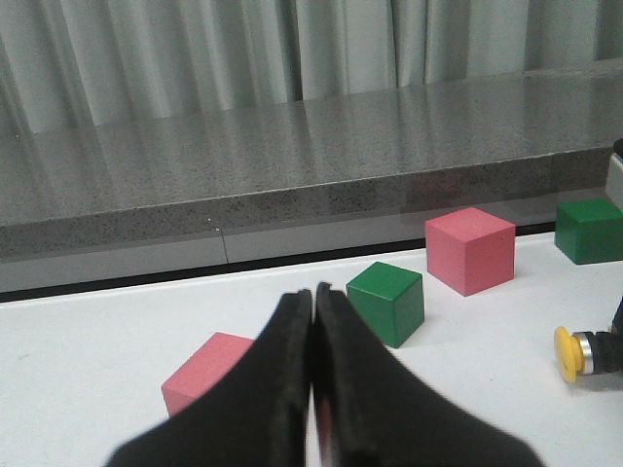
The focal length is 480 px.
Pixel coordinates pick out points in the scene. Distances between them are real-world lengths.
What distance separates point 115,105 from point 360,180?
33.01 inches

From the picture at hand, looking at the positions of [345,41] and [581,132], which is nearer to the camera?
[581,132]

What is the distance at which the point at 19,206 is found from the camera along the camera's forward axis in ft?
1.940

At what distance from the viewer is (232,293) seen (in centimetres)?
52.4

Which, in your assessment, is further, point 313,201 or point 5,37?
point 5,37

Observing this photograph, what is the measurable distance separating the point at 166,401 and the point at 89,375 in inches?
6.12

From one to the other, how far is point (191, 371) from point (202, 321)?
16.1cm

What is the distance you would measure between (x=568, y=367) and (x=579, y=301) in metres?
0.127

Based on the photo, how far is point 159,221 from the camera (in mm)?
537

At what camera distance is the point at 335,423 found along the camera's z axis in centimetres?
7.3

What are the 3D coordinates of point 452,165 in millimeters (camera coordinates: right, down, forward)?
(153, -51, 524)

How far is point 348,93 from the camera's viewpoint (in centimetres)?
112.2

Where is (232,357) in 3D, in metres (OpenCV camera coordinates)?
(-0.055, 0.100, 0.330)

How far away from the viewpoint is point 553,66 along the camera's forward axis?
115.2 centimetres

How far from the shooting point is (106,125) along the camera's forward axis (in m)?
1.117

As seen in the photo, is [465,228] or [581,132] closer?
[465,228]

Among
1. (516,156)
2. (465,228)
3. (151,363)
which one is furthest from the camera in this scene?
(516,156)

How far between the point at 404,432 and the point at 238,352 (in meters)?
0.288

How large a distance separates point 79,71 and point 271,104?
0.438 m

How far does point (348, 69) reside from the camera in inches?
43.81

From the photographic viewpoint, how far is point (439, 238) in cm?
47.3

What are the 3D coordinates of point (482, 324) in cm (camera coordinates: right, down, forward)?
(14.9, 9.8, 42.0)

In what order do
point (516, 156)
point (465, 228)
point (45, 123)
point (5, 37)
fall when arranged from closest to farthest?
1. point (465, 228)
2. point (516, 156)
3. point (5, 37)
4. point (45, 123)
